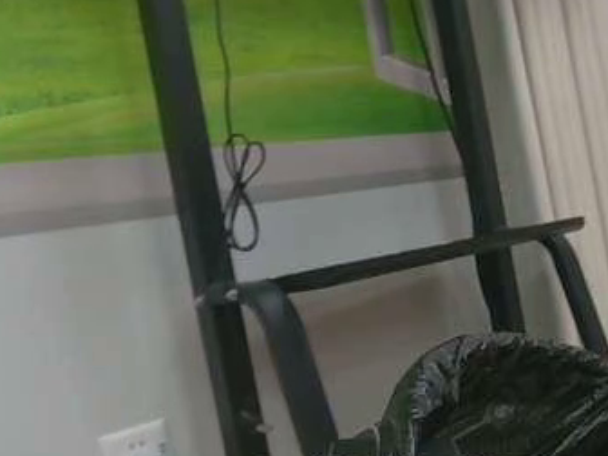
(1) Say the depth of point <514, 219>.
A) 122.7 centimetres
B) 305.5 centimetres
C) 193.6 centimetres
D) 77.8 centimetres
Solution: A)
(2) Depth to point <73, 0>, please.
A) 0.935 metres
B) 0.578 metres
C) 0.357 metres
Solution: A)
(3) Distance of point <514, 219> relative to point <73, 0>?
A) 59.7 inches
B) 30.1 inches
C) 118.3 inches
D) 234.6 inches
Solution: B)
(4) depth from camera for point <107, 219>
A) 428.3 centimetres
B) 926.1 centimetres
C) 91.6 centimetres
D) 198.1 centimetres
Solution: C)
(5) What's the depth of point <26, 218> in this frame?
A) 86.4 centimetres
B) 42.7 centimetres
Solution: A)
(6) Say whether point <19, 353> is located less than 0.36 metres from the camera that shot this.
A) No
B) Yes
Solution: A)
